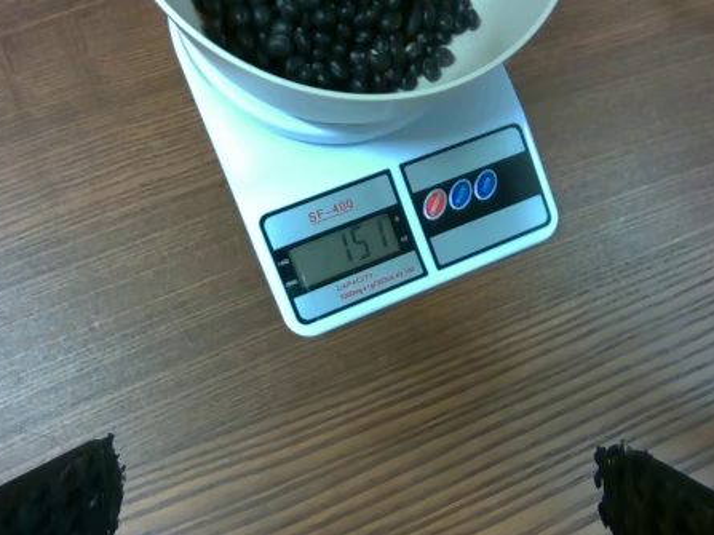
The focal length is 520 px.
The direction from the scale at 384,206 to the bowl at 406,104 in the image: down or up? Up
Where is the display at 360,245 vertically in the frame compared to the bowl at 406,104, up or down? Down
